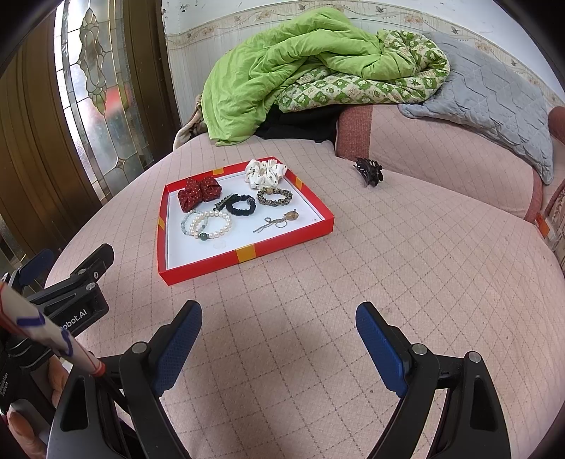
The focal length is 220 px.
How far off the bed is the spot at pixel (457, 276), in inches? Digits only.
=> 0.0
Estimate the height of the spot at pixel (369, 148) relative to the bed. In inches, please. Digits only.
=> 1.4
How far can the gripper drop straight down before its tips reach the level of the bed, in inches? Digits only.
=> 4.7
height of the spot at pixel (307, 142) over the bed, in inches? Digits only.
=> 0.7
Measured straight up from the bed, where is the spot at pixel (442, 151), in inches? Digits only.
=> 3.7
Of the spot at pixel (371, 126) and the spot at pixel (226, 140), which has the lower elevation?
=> spot at pixel (226, 140)
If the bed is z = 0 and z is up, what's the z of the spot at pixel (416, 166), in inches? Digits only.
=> 1.0
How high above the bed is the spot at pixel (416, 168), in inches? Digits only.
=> 0.7
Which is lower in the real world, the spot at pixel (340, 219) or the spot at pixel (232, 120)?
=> spot at pixel (340, 219)
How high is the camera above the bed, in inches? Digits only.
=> 9.3
